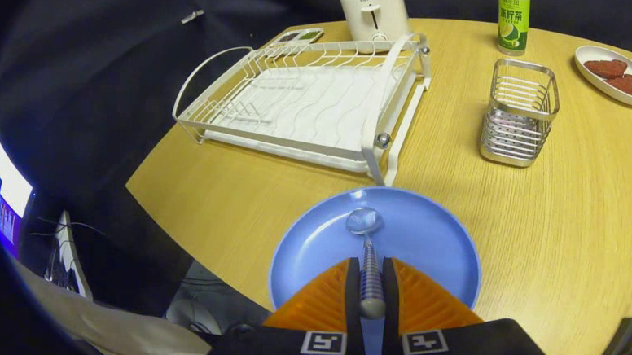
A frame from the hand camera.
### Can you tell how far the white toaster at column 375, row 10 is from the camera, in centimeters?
About 38.2 cm.

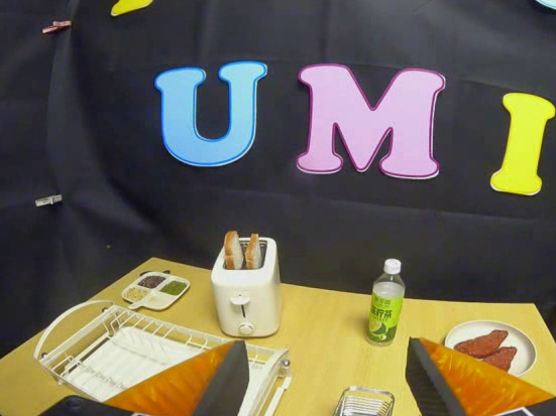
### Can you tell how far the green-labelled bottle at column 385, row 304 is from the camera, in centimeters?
About 55.1 cm.

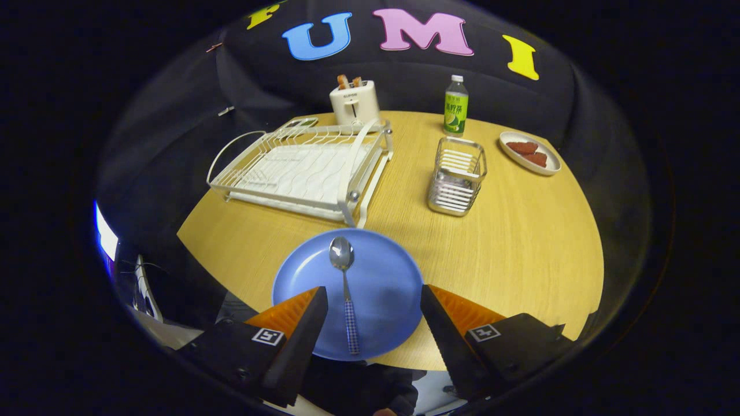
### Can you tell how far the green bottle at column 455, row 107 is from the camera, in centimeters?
About 37.6 cm.

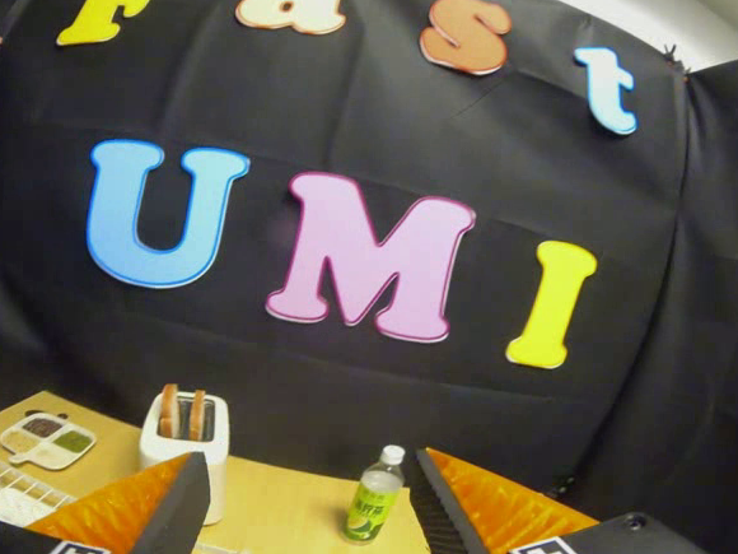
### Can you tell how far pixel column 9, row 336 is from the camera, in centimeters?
About 69.1 cm.

